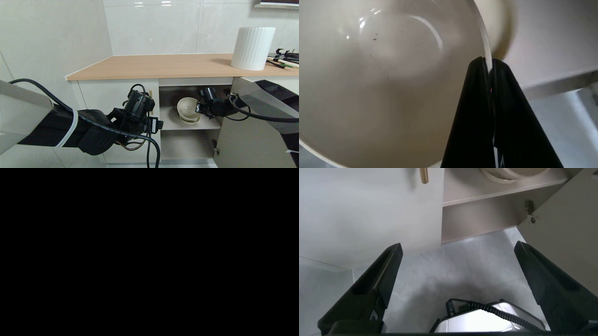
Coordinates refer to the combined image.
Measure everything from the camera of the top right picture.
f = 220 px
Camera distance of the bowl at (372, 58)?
About 8.0 inches
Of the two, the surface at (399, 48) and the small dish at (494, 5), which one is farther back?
The small dish at (494, 5)
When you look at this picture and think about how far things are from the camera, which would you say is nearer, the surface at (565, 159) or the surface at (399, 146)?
The surface at (399, 146)
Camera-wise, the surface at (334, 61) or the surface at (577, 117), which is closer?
The surface at (334, 61)
